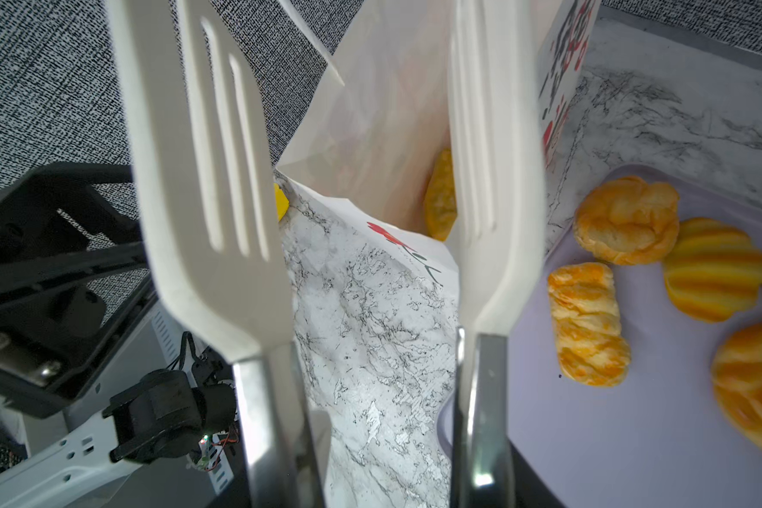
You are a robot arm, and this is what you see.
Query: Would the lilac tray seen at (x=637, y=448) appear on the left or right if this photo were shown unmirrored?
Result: right
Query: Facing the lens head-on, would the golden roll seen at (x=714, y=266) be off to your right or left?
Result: left
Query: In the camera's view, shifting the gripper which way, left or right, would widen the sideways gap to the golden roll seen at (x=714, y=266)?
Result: left
